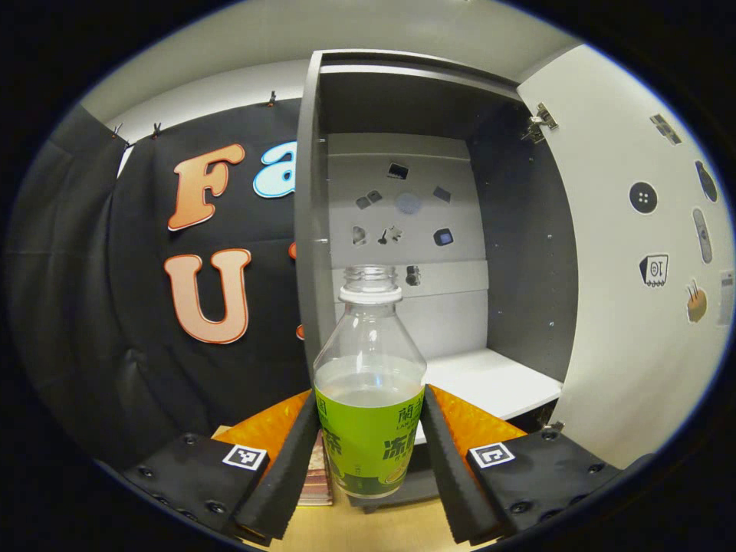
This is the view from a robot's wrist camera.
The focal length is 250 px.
1. Is the cabinet at column 408, row 231 more than 39 centimeters from where the picture was taken?
yes
2. Is the spot at pixel column 441, row 395 more than 20 centimeters from where the picture was taken?
no
3. Is the spot at pixel column 421, row 220 more than 100 centimeters from where the picture was taken?
no
4. Is the spot at pixel column 250, row 362 more than 90 centimeters from where the picture was taken?
no
5. Is the spot at pixel column 385, row 433 more than 7 centimeters from where the picture was taken?
yes
6. Is the spot at pixel column 471, row 342 more than 70 centimeters from where the picture was taken?
no
7. Figure out whether the spot at pixel column 190, row 160 or the spot at pixel column 373, row 213 is nearer the camera.
the spot at pixel column 373, row 213
8. what is distance between the spot at pixel column 373, row 213 and the cabinet at column 408, row 231
Answer in centimetres.
9.0 centimeters
